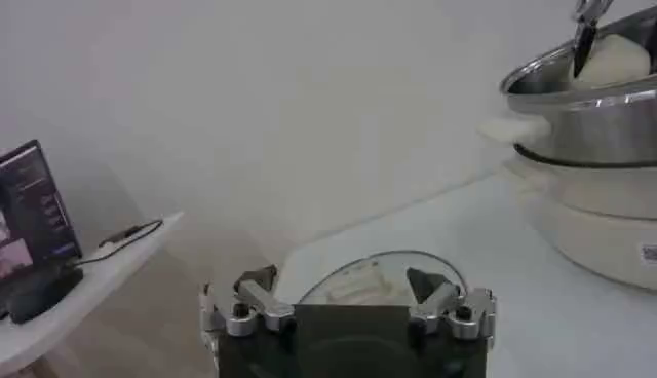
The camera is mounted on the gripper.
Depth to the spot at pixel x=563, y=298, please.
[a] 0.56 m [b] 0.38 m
b
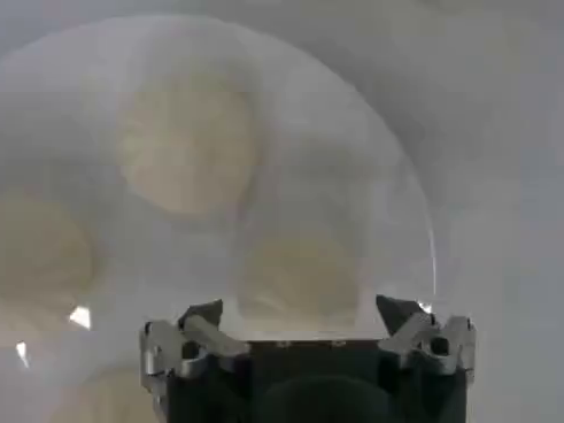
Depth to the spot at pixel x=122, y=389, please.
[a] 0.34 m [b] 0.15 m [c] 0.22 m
c
